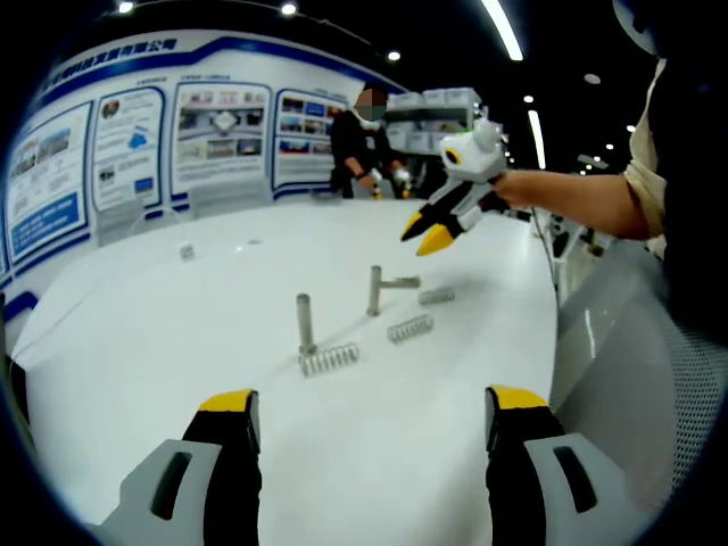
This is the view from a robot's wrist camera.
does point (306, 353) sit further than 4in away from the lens Yes
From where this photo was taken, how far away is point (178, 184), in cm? 142.0cm
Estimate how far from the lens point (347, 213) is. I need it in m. 0.926m
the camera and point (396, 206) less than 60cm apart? No
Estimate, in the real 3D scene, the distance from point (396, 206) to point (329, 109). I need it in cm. 185.8cm
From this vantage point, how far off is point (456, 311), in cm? 30.2cm
